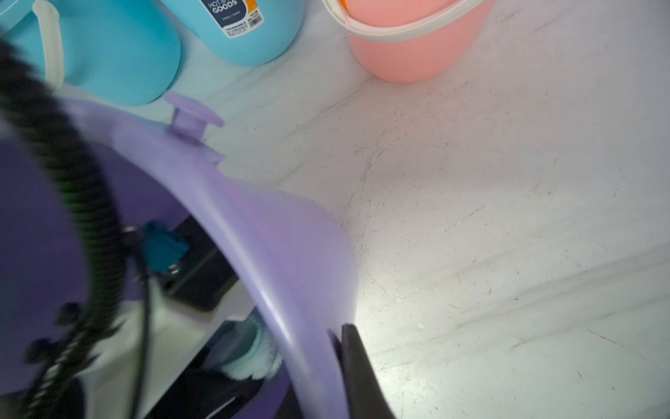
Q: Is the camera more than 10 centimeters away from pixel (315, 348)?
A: nope
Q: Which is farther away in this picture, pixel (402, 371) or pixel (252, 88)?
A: pixel (252, 88)
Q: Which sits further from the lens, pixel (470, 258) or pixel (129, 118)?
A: pixel (470, 258)
